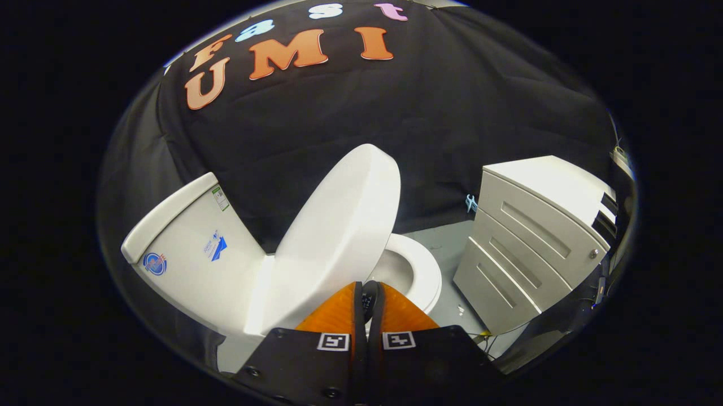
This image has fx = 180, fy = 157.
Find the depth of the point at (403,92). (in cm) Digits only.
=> 77.7
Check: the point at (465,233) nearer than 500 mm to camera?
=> No
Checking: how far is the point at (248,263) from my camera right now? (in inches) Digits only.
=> 16.7
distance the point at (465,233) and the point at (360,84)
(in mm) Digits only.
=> 1150
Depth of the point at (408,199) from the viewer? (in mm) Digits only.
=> 1158
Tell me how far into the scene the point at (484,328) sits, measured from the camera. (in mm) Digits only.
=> 502
